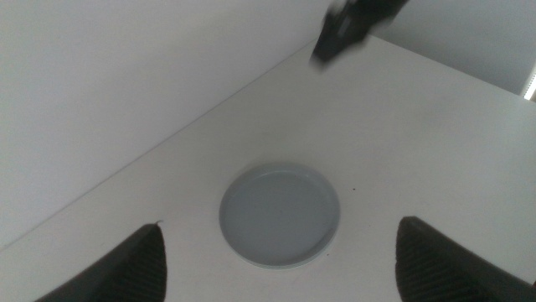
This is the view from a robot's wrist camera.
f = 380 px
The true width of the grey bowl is 18.8 cm.
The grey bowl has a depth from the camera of 60.7 cm.
